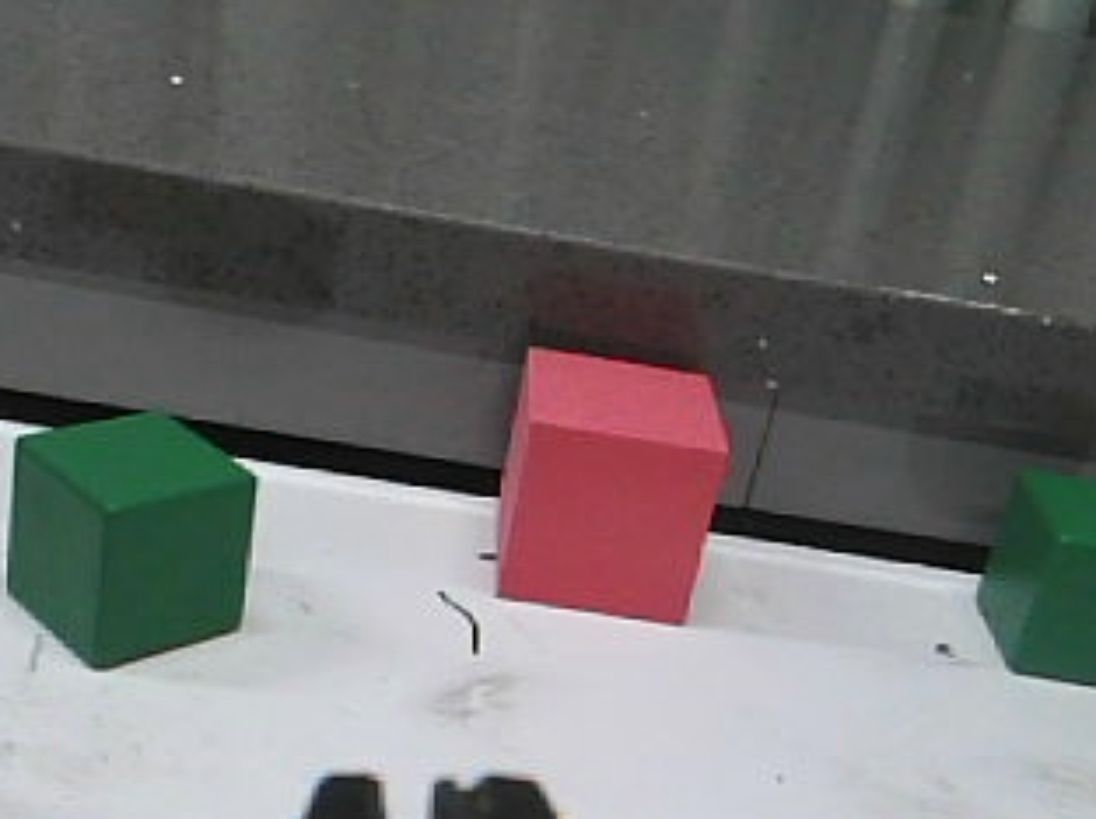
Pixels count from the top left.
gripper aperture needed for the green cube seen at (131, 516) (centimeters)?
roughly 6.4 centimetres
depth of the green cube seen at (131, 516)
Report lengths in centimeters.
roughly 43.8 centimetres
